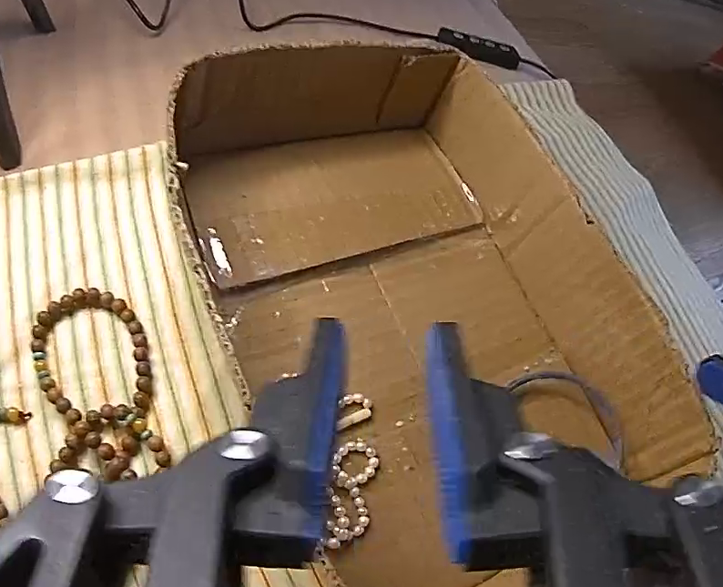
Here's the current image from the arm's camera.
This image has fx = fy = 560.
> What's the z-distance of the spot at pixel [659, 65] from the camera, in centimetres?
Close to 125.4 centimetres.
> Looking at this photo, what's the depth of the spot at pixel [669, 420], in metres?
That's 0.229 metres.
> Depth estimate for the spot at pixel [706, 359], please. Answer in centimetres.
Depth: 20.1 centimetres.
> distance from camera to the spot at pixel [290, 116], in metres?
Maybe 0.278 metres.
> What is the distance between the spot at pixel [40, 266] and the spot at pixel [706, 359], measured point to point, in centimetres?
My estimate is 28.8 centimetres.
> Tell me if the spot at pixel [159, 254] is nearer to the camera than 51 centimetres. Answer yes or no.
Yes.
